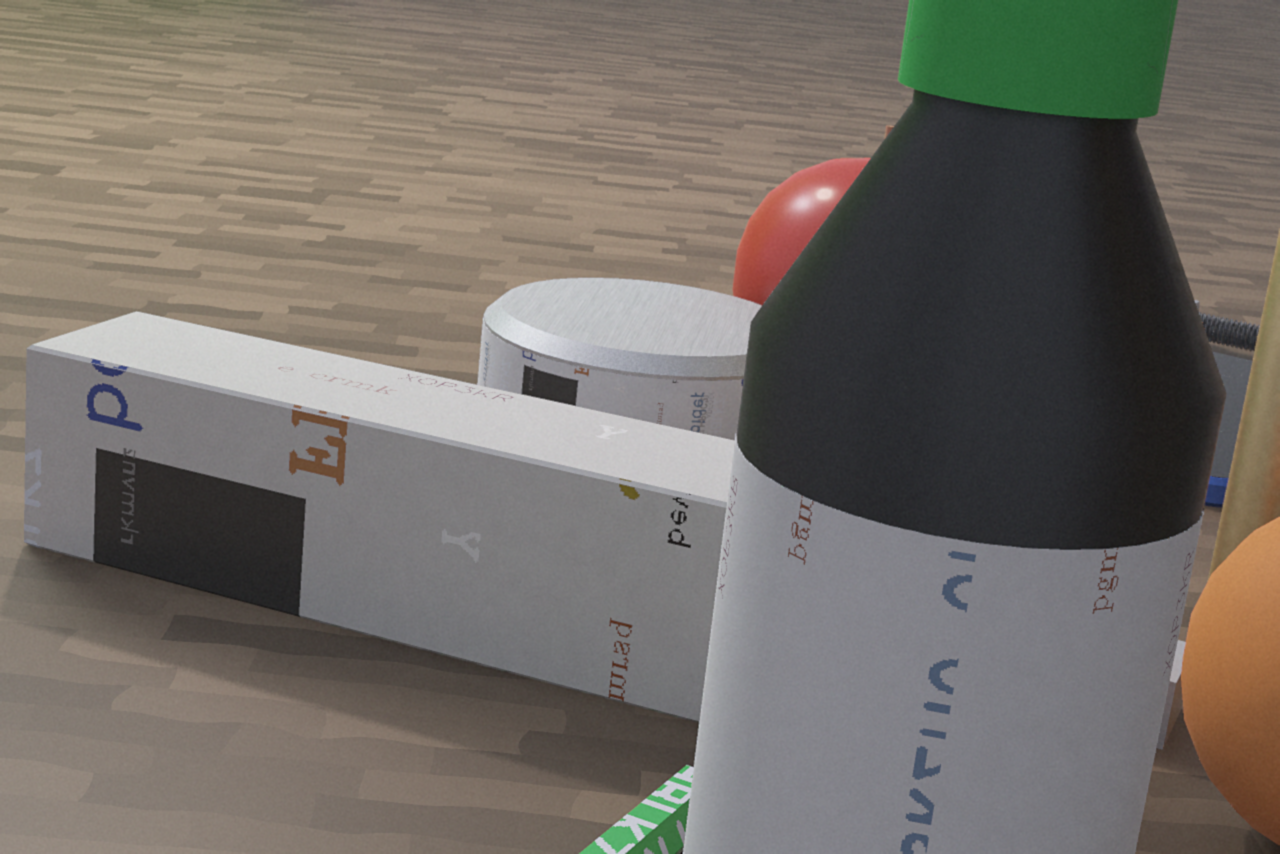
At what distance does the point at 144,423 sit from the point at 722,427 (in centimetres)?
14.9

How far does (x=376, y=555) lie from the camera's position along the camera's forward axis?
1.246 feet

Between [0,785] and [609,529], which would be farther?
[609,529]

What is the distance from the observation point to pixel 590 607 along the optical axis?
14.38 inches

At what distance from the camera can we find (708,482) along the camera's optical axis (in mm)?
360

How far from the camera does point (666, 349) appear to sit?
480mm

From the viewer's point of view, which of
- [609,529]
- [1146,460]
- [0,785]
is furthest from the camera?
[609,529]

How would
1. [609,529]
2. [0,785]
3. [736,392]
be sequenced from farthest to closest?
[736,392]
[609,529]
[0,785]

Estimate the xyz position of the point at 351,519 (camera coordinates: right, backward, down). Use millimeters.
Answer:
(-56, -380, 18)

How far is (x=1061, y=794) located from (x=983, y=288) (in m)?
0.060

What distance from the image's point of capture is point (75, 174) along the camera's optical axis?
2.550ft

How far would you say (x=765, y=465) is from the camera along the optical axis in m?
0.230

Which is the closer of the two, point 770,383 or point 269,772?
point 770,383

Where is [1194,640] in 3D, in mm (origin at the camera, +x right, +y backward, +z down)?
(94, -334, 36)

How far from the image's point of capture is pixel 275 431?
0.381 m

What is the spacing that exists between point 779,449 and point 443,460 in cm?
15.1

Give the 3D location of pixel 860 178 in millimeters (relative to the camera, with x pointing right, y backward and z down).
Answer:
(26, -232, -29)

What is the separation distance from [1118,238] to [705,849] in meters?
0.091

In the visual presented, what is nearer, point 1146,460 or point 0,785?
point 1146,460

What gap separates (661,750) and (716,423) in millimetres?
142

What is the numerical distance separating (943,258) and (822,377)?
19 mm

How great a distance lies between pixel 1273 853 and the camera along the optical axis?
339 millimetres

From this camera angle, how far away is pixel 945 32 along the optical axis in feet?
0.717
